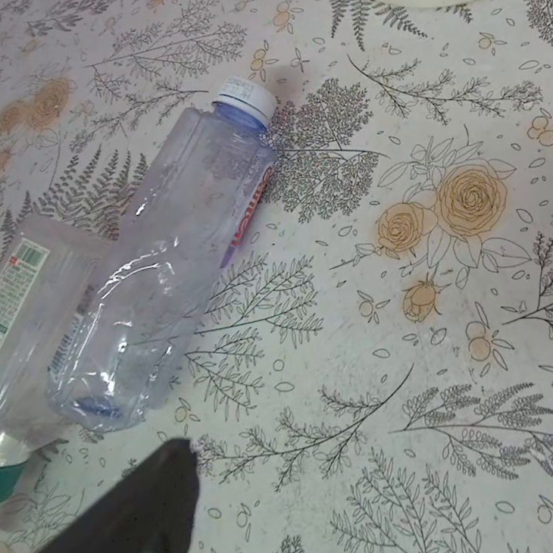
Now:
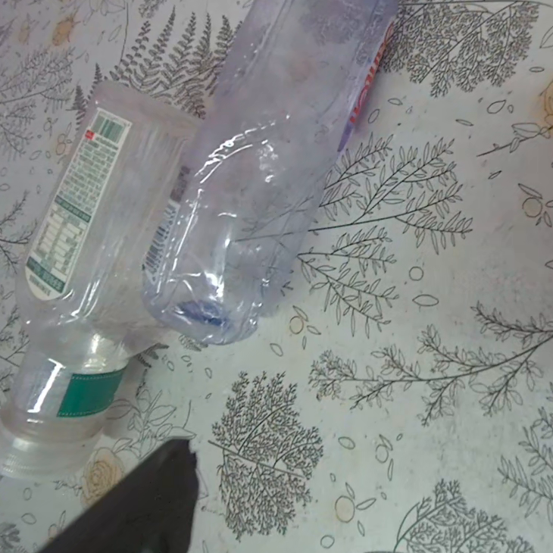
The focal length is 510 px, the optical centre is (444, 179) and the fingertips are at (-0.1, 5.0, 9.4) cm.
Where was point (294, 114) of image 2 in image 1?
[186, 239]
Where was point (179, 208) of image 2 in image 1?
[83, 319]
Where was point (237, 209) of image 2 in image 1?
[135, 317]
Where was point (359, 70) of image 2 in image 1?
[243, 202]
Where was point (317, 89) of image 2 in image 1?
[212, 215]
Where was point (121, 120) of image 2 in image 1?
[41, 248]
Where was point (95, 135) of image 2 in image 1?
[17, 260]
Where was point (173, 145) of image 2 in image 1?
[86, 264]
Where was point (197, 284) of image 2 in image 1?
[93, 381]
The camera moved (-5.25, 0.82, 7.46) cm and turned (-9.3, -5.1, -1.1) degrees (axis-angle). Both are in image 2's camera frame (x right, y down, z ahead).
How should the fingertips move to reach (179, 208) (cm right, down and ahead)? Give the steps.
Match in image 1: (83, 319)
Lens distortion: small, but non-square pixels can throw off triangulation
Estimated depth ≈ 19.6 cm
Right of the camera = (x - centre x) · depth / focal length = (179 - 444) · 19.6 / 510 = -10.2 cm
Down from the camera = (y - centre y) · depth / focal length = (208 - 179) · 19.6 / 510 = 1.1 cm
Offset = (right, down, depth) - fingertips = (-10.2, 1.1, 19.6) - (-0.1, 5.0, 9.4) = (-10.1, -3.9, 10.2) cm
Between the fingers? no
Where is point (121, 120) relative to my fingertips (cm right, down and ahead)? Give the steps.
Match in image 1: (41, 248)
Lens distortion: small, but non-square pixels can throw off triangulation
Estimated depth ≈ 21.6 cm
Right of the camera ≈ -13.7 cm
Down from the camera ≈ -2.3 cm
Offset = (right, down, depth) - fingertips = (-13.7, -2.3, 21.6) - (-0.1, 5.0, 9.4) = (-13.6, -7.3, 12.2) cm
Between the fingers? no
